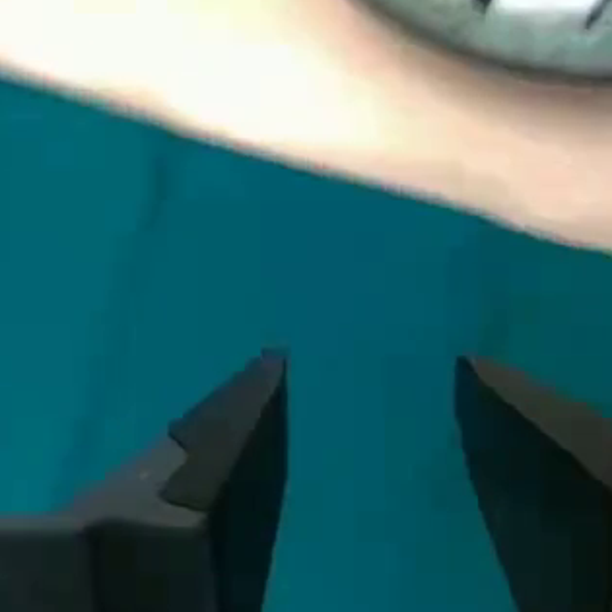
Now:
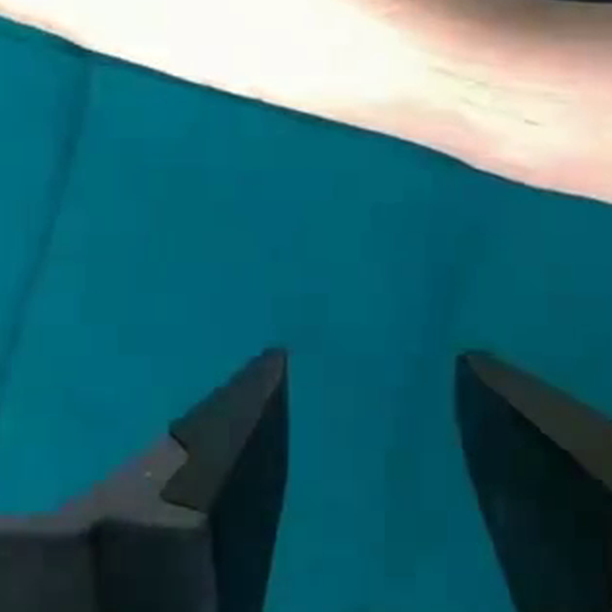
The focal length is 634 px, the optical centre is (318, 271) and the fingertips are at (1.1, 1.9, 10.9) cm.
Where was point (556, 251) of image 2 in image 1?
[581, 301]
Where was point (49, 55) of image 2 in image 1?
[142, 134]
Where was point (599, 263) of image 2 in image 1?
out of view
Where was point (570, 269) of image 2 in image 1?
[594, 317]
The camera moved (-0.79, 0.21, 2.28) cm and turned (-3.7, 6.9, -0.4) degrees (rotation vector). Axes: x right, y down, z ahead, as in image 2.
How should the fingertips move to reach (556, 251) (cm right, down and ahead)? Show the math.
Match in image 1: (581, 301)
Lens distortion: small
Without the rotation = (581, 301) rotated by (3.7, -6.9, 0.4) degrees = (495, 261)
Parallax in x = 495 − 556 = -61 px
Pixels from centre = 495 − 318 = 177 px
Depth = (focal length × move right − pixels from centre × move ahead) / parallax = (634 × (-0.79) − 177 × 2.28) / (-61) = (-500.86 − 403.56) / (-61) = -904.42 / (-61) = 14.8 cm
Right of the camera = (x − centre x) × depth / focal length = (556 − 318) × 14.8 / 634 = 5.6 cm
Down from the camera = (y − centre y) × depth / focal length = (251 − 271) × 14.8 / 634 = -0.5 cm
From the fingertips = (right, down, depth) − fingertips = (5.6, -0.5, 14.8) − (1.1, 1.9, 10.9) = (4.5, -2.4, 3.9) cm
Between the fingers? no
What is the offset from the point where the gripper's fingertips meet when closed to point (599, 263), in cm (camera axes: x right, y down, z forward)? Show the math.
Match in image 1: out of view, so can't triangulate
Estimated depth ≈ 15.1 cm
Right of the camera = (x − centre x) × depth / focal length = (599 − 318) × 15.1 / 634 = 6.7 cm
Down from the camera = (y − centre y) × depth / focal length = (263 − 271) × 15.1 / 634 = -0.2 cm
From the fingertips = (right, down, depth) − fingertips = (6.7, -0.2, 15.1) − (1.1, 1.9, 10.9) = (5.6, -2.1, 4.2) cm
Between the fingers? no
